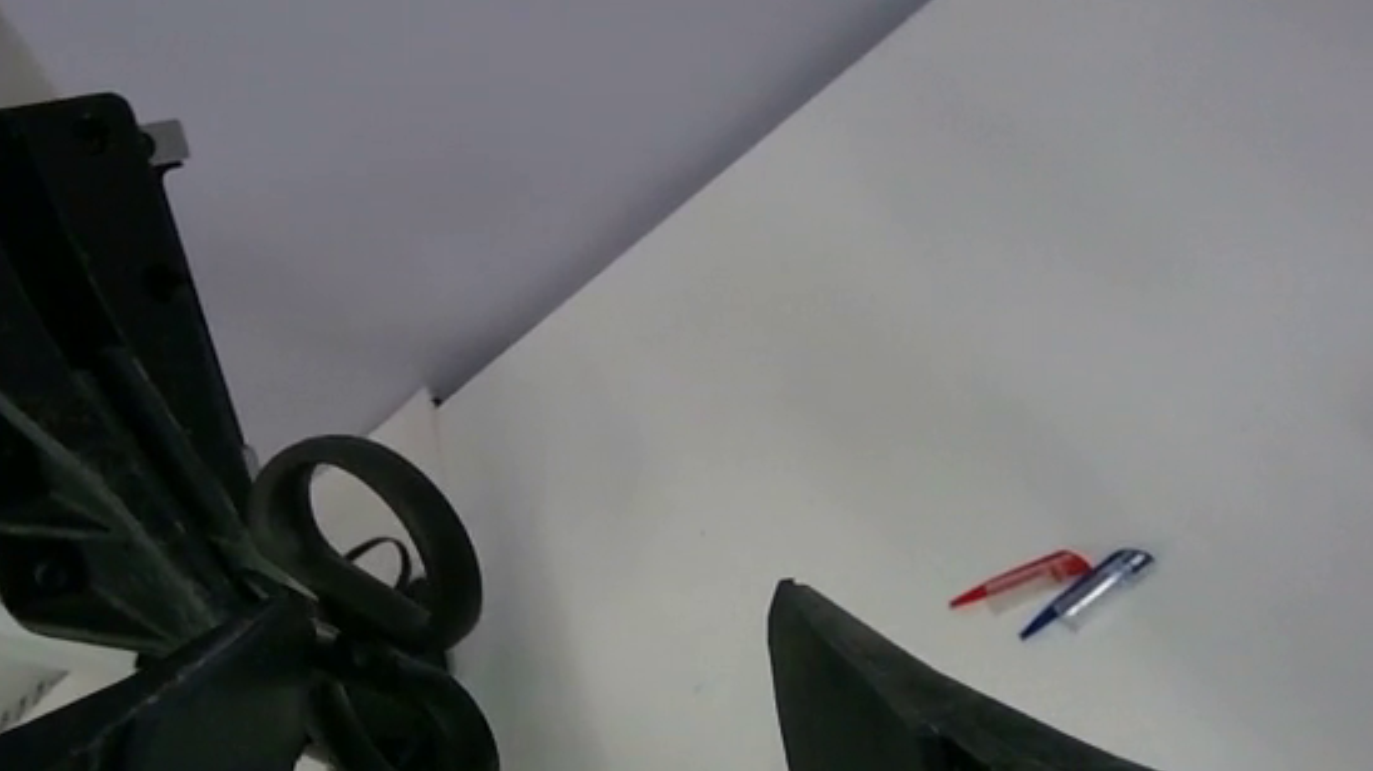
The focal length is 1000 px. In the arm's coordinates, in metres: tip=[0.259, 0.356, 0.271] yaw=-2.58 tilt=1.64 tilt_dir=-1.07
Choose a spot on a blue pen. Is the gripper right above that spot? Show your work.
Blue pen: pixel (1118, 568)
Spot straight below the gripper: (539, 610)
Offset right in the picture ≈ 0.069 m
Offset up in the picture ≈ 0.128 m
Picture right, in the arm's axes = (cos(yaw), sin(yaw)) = (cos(-2.58), sin(-2.58)) = (-0.846, -0.533)
Picture up, in the arm's axes = (-sin(yaw), cos(yaw)) = (0.533, -0.846)
Move = offset right × picture right + offset up × picture up = 0.069 × (-0.846, -0.533) + 0.128 × (0.533, -0.846) = (0.010, -0.145) m
Goal = tip + move = (0.259, 0.356) + (0.010, -0.145) = (0.269, 0.211) m
Distance to move = √(0.010² + (-0.145)²) = 0.145 m
Lined up (within 0.02 m)? 0.145 ≥ 0.02, so no
